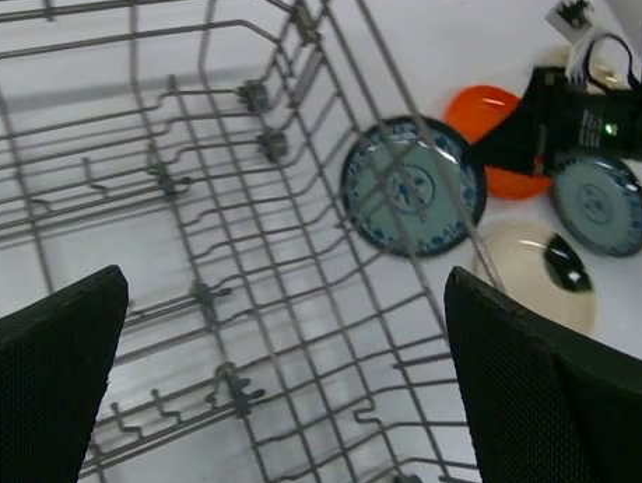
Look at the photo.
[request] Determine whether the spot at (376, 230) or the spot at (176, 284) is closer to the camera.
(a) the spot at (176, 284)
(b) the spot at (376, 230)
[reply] (a) the spot at (176, 284)
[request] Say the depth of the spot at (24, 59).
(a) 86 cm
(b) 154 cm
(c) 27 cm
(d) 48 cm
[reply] (d) 48 cm
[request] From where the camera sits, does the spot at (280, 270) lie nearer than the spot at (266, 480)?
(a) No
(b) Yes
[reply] (a) No
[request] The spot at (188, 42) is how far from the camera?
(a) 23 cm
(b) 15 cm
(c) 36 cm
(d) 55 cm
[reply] (d) 55 cm
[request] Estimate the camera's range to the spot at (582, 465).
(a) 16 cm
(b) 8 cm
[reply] (b) 8 cm
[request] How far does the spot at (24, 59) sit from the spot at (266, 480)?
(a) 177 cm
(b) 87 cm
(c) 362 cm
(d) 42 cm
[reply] (d) 42 cm
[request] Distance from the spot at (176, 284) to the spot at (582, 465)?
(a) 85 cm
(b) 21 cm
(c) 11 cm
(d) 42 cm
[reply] (d) 42 cm
